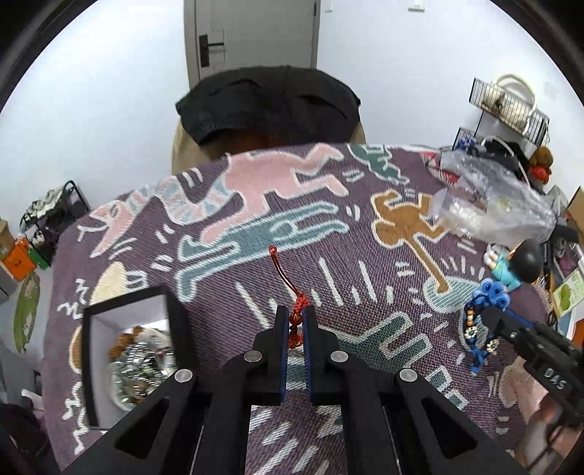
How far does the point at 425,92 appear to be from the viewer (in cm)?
65.1

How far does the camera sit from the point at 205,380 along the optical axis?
0.215ft

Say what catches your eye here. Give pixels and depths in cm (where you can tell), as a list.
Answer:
- purple woven tablecloth (226, 321): 20.7 cm
- red cord bracelet (296, 321)
- black jewelry box (171, 329): 14.2 cm
- dark garment (266, 102): 46.3 cm

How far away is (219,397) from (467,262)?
34.9cm

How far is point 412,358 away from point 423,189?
0.32 meters

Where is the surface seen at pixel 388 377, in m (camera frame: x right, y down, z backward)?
(0.035, 0.045, -0.068)

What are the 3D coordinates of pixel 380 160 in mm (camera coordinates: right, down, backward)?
(174, -187, -401)

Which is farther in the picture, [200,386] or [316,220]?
[316,220]

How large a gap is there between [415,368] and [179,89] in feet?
5.38

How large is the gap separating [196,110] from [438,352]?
0.61m

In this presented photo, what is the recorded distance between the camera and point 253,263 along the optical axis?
25.2 centimetres

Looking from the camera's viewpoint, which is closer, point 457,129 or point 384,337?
point 384,337

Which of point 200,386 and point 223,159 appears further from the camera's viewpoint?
point 223,159

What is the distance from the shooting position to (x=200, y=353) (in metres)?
0.18

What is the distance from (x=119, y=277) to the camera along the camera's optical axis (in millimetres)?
229

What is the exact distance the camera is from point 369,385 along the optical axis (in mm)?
63

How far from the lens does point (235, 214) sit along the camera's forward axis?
303 millimetres

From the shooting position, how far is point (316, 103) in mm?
468
